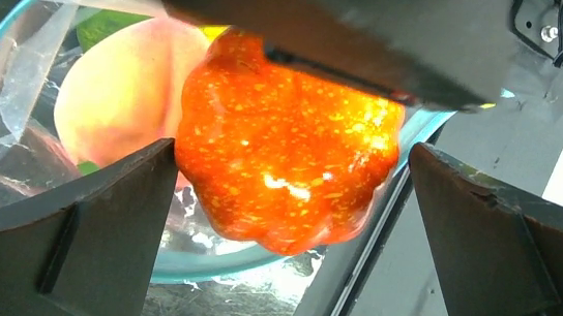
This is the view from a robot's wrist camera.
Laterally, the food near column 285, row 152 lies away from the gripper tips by 0.002 meters to the left.
